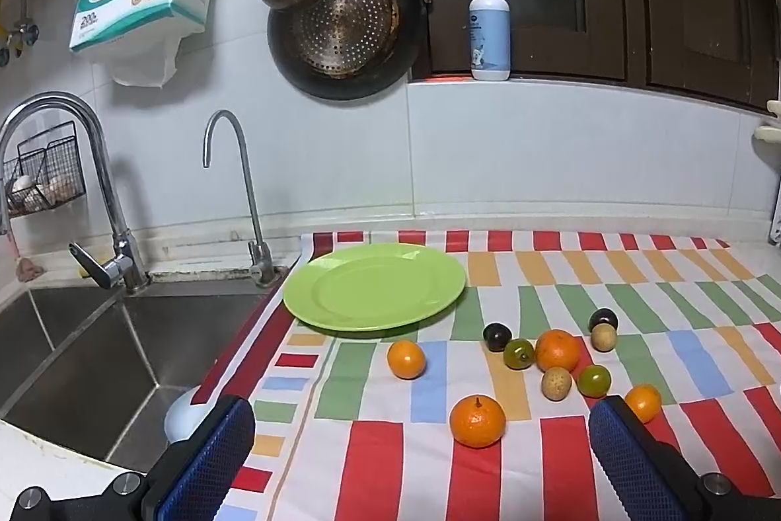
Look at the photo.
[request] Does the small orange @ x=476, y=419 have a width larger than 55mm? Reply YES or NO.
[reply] NO.
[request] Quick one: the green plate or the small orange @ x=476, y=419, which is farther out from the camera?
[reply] The green plate.
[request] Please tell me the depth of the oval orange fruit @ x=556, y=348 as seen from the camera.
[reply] Approximately 333mm.
